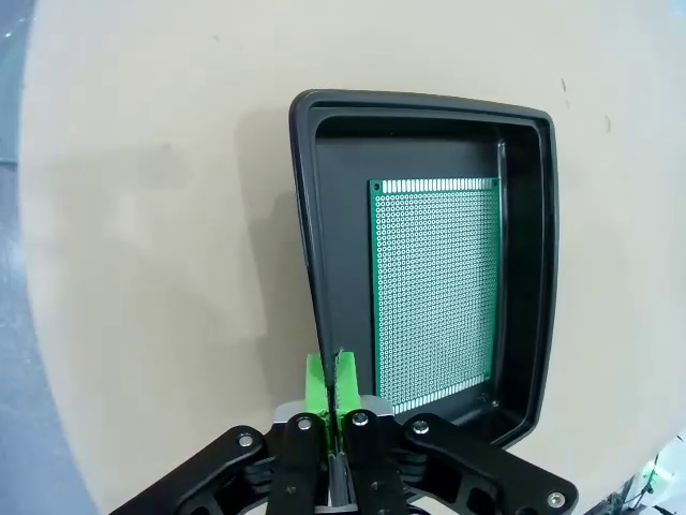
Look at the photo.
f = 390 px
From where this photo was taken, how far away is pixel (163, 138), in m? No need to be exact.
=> 0.15 m, roughly.
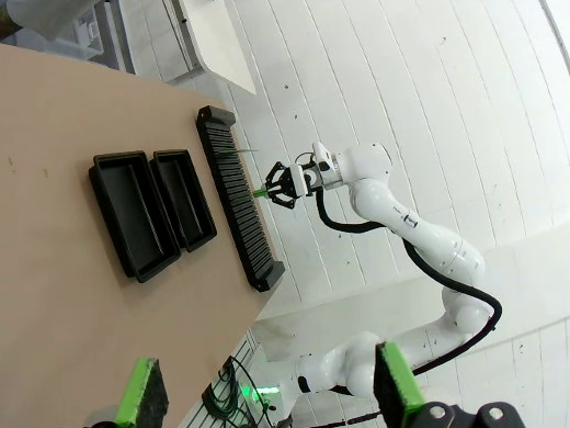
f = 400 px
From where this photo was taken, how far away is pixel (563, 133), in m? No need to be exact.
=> 1.81 m, roughly.
